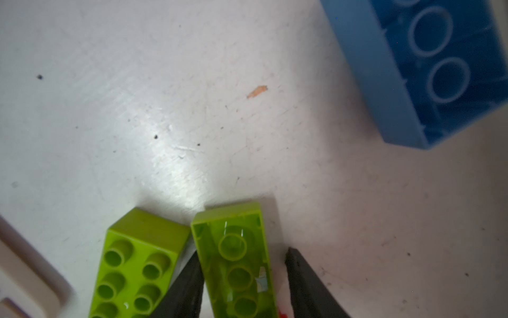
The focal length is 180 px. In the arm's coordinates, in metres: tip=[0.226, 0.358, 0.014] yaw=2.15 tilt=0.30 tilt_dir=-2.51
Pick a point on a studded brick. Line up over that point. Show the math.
Studded brick: pixel (134, 264)
Going straight down, the gripper lands at: (242, 259)
Offset right in the image ≈ -0.046 m
Offset up in the image ≈ 0.010 m, after correcting for the viewing angle (in raw pixels, the point is below the landing spot)
Image right, in the arm's axes = (cos(yaw), sin(yaw)) = (cos(2.15), sin(2.15)) = (-0.547, 0.837)
Image up, in the arm's axes = (-sin(yaw), cos(yaw)) = (-0.837, -0.547)
Move = offset right × image right + offset up × image up = -0.046 × (-0.547, 0.837) + 0.010 × (-0.837, -0.547) = (0.017, -0.044) m
New position = tip + move = (0.226, 0.358) + (0.017, -0.044) = (0.243, 0.314) m
Length of the move = √(0.017² + (-0.044)²) = 0.047 m
Lined up to begin with (within 0.02 m)? 0.047 ≥ 0.02, so no
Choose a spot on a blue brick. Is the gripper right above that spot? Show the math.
Blue brick: pixel (429, 69)
Going straight down, the gripper lands at: (242, 259)
Offset right in the image ≈ 0.064 m
Offset up in the image ≈ 0.082 m
Image right, in the arm's axes = (cos(yaw), sin(yaw)) = (cos(2.15), sin(2.15)) = (-0.547, 0.837)
Image up, in the arm's axes = (-sin(yaw), cos(yaw)) = (-0.837, -0.547)
Move = offset right × image right + offset up × image up = 0.064 × (-0.547, 0.837) + 0.082 × (-0.837, -0.547) = (-0.104, 0.009) m
New position = tip + move = (0.226, 0.358) + (-0.104, 0.009) = (0.122, 0.367) m
Length of the move = √((-0.104)² + 0.009²) = 0.104 m
Lined up (within 0.02 m)? 0.104 ≥ 0.02, so no
